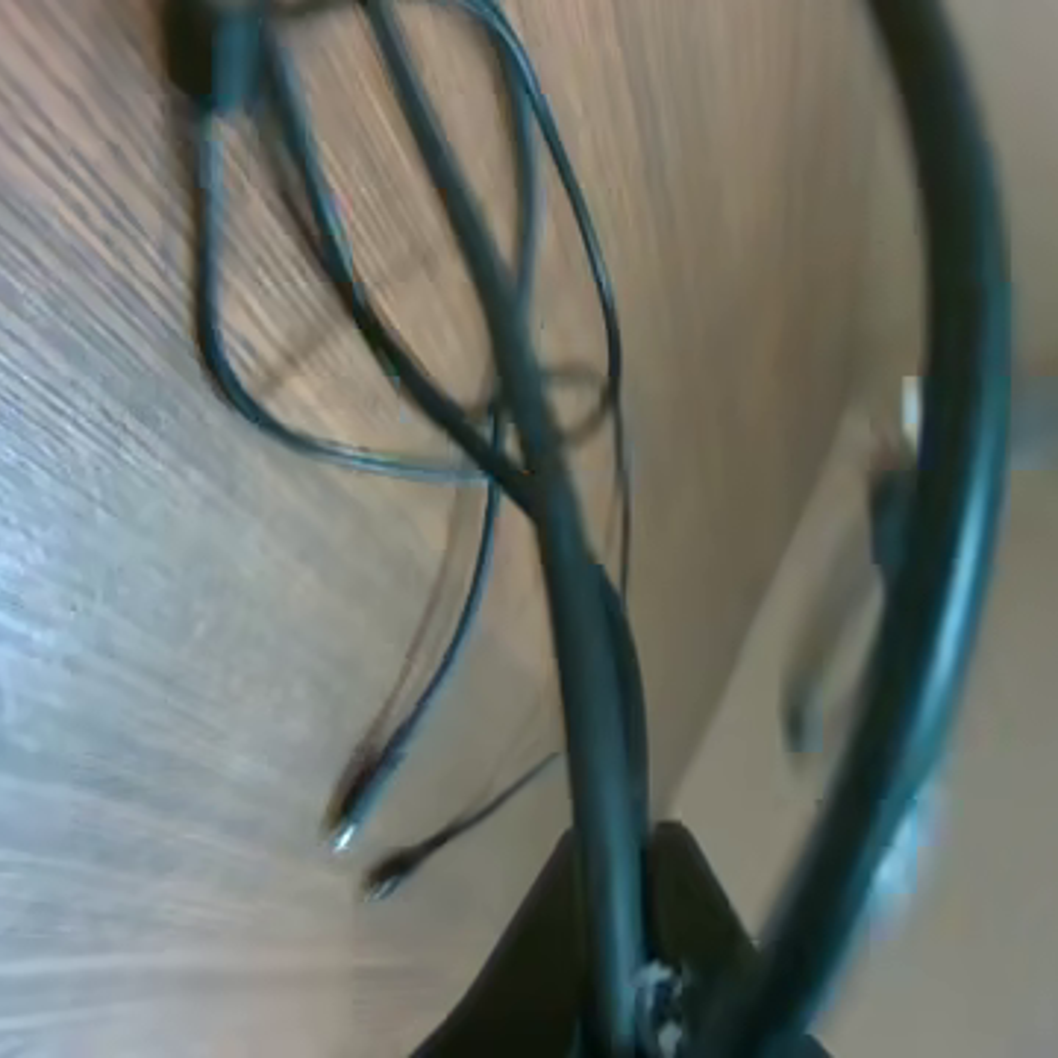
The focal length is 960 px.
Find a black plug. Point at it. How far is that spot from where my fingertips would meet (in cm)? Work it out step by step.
Where the fingertips would meet: at (626, 869), depth ≈ 9.5 cm
Black plug: at (218, 89), depth ≈ 15.7 cm
Forward = object depth − fingertip depth = 15.7 − 9.5 = 6.2 cm
Right of the fingertips ≈ -6.8 cm
Down from the fingertips ≈ -10.7 cm
Distance = √(forward² + right² + down²) = √(6.2² + (-6.8)² + (-10.7)²) = 14.1 cm
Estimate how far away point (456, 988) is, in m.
0.439
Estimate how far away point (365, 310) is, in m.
0.215
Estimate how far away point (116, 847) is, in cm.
20.1
